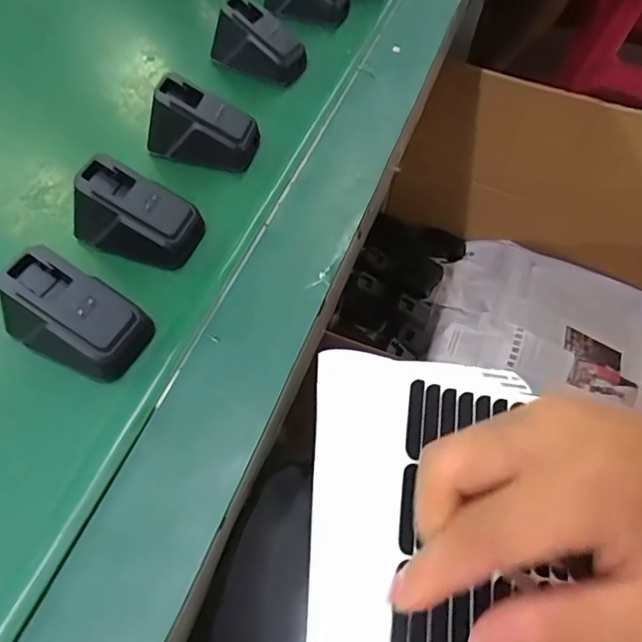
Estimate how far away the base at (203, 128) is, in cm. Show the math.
Edge pixels: (151, 110), (259, 141)
Real span: about 7.3 cm
Span in pixels = sqrt((259 - 151)^2 + (141 - 110)^2) = 112 px
Focal length: about 530 px
Distance from the camera = focal length * real span / span in pixels = 530 * 7.3 / 112 = 34.5 cm
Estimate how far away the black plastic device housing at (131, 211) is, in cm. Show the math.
Edge pixels: (74, 181), (195, 249)
Real span: about 7.8 cm
Span in pixels = sqrt((195 - 74)^2 + (249 - 181)^2) = 139 px
Distance from the camera = focal length * real span / span in pixels = 530 * 7.8 / 139 = 29.7 cm
